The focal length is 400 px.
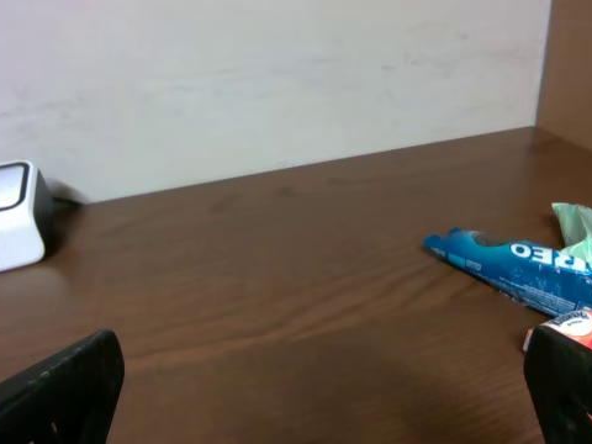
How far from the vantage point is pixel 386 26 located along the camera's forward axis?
1.800 ft

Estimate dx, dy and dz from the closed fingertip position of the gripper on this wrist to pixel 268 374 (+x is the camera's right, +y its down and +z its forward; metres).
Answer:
(-0.025, 0.079, 0.204)

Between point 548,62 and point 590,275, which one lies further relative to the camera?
point 548,62

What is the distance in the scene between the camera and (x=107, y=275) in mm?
438

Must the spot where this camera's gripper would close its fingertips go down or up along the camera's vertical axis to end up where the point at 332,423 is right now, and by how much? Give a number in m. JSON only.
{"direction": "down", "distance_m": 0.096}

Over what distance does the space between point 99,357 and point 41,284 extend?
1.380 feet

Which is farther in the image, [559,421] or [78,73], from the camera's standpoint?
[78,73]

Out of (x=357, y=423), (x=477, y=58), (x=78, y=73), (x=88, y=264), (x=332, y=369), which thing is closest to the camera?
(x=357, y=423)

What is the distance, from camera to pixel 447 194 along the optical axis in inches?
19.55

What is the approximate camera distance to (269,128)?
589mm

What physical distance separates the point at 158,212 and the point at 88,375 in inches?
19.32

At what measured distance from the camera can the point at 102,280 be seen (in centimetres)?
43.0

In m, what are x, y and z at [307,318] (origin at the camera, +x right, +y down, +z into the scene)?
(0.011, 0.083, 0.342)

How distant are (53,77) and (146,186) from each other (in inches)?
6.93

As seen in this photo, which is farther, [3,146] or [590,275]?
[3,146]

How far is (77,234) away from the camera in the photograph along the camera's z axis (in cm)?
52.3

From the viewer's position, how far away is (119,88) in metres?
0.527

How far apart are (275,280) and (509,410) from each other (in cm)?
22.3

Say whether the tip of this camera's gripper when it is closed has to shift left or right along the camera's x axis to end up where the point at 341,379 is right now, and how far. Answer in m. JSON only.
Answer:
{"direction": "right", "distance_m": 0.027}

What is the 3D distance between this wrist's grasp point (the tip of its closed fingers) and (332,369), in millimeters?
213

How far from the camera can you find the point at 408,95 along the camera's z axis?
601 millimetres

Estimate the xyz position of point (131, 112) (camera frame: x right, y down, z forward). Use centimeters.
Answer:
(-21.9, -14.6, 54.4)

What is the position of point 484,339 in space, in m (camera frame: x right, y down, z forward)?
(0.144, 0.090, 0.297)

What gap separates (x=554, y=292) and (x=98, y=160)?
56.4 centimetres

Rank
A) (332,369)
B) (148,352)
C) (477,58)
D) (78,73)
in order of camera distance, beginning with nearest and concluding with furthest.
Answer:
(332,369)
(148,352)
(78,73)
(477,58)

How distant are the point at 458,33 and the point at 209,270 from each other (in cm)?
48.6

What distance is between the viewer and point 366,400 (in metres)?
0.268
